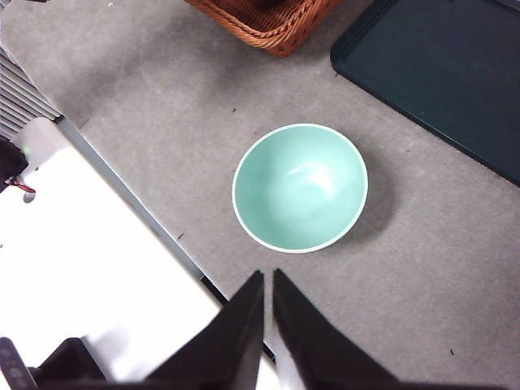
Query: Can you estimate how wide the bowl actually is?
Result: 12.7 cm.
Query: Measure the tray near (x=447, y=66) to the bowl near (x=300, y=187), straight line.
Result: 19.2 cm.
